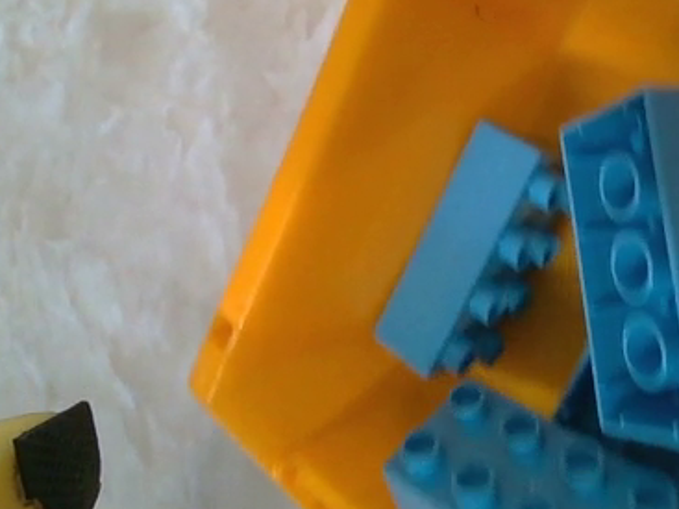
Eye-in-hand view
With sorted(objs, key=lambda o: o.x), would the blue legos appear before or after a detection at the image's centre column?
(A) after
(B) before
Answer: (A)
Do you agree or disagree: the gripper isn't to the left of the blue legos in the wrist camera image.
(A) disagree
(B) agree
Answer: (A)
